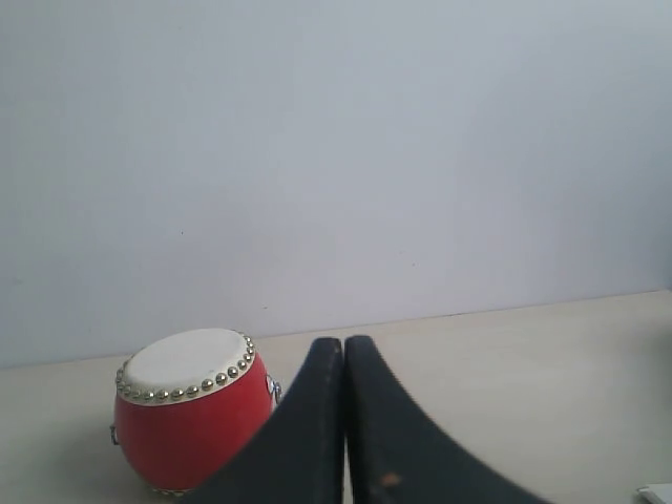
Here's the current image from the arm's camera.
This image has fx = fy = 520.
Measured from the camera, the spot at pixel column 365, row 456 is 0.074 m away.
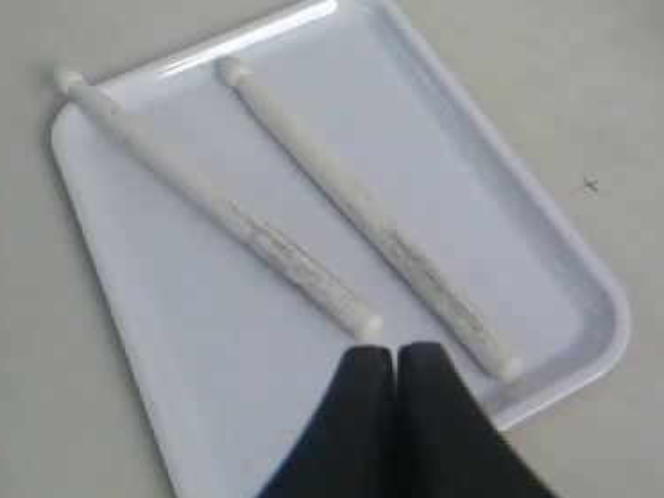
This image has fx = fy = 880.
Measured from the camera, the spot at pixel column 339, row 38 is 0.481 m away.
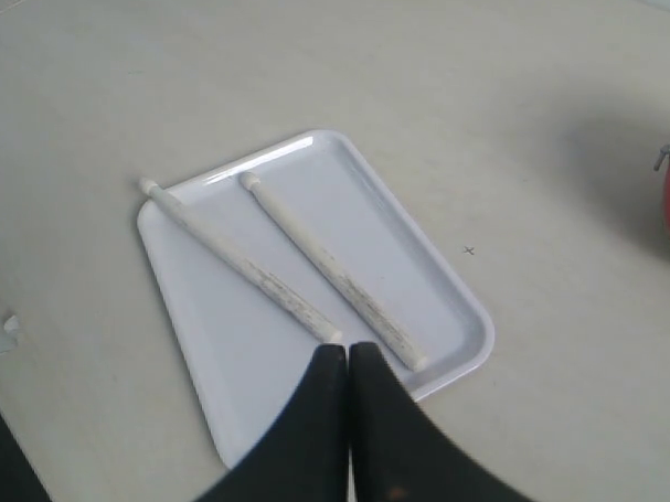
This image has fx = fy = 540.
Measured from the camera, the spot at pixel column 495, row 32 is 0.574 m away.
